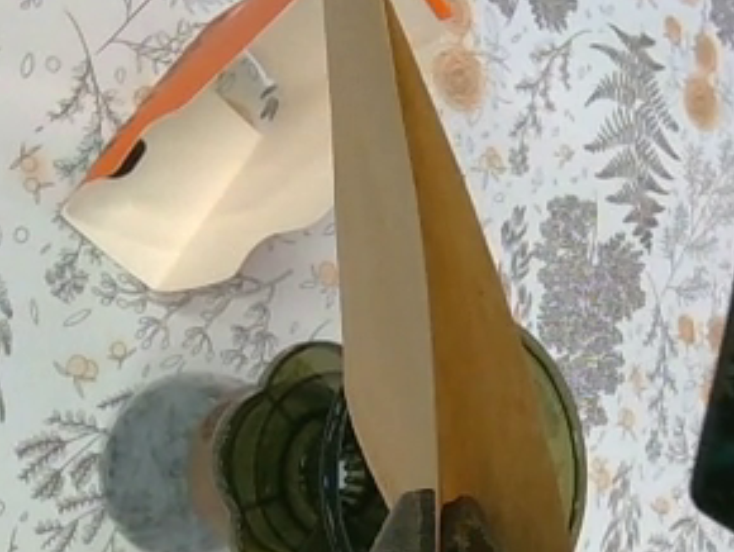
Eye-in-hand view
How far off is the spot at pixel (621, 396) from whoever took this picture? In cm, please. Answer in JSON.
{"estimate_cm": 64.8}

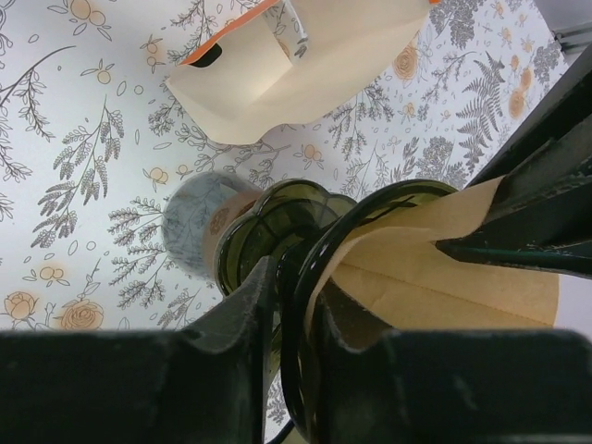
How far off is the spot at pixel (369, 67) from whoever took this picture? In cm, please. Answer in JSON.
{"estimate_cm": 23.7}

